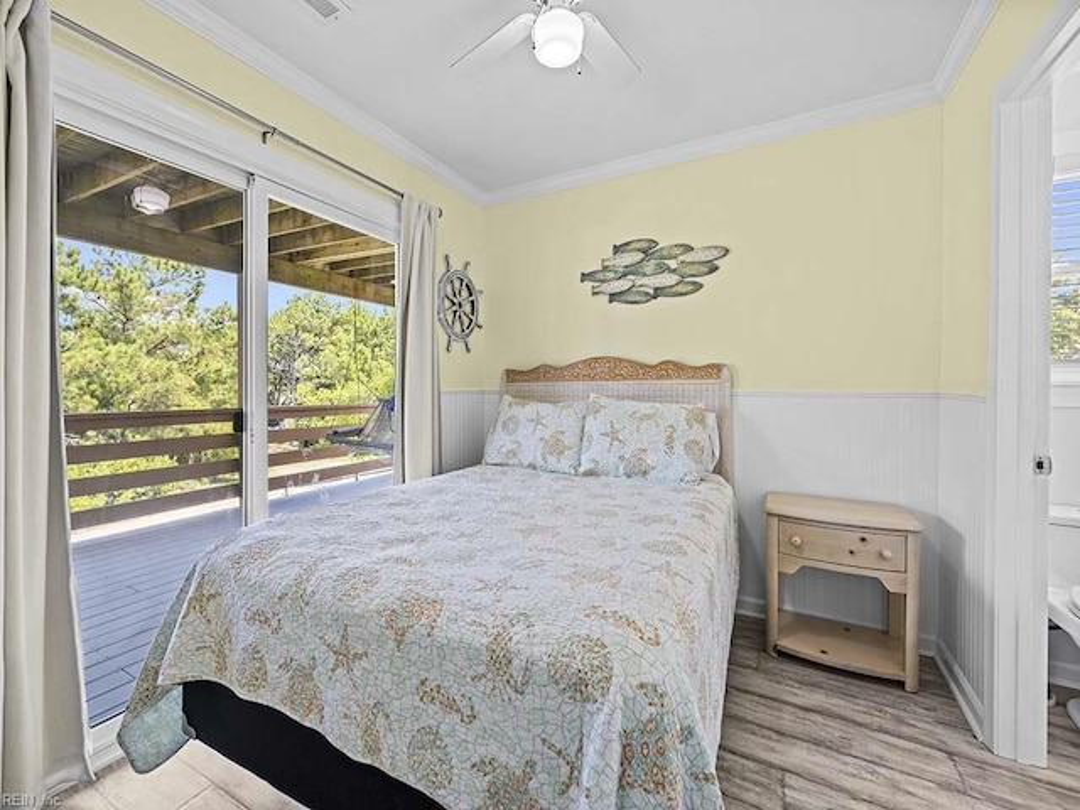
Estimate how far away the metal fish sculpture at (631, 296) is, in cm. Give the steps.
Edges: (608, 295), (655, 295)
Real span ≈ 29.3 cm
Span in the image = 655 - 608 = 47 px
Focal length ≈ 490 px
Depth = focal length · real span / span in the image = 490 · 29.3 / 47 = 305.5 cm
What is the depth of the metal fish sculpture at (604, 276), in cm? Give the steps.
Edges: (579, 279), (623, 271)
Real span ≈ 28.2 cm
Span in the image = √((623 - 579)² + (279 - 271)²) = 45 px
Depth = focal length · real span / span in the image = 490 · 28.2 / 45 = 307.1 cm
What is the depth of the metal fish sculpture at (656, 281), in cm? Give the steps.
Edges: (636, 285), (680, 276)
Real span ≈ 27.1 cm
Span in the image = √((680 - 636)² + (285 - 276)²) = 45 px
Depth = focal length · real span / span in the image = 490 · 27.1 / 45 = 295.1 cm
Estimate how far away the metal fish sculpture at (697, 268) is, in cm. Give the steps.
Edges: (674, 270), (719, 268)
Real span ≈ 25.5 cm
Span in the image = √((719 - 674)² + (270 - 268)²) = 45 px
Depth = focal length · real span / span in the image = 490 · 25.5 / 45 = 277.7 cm
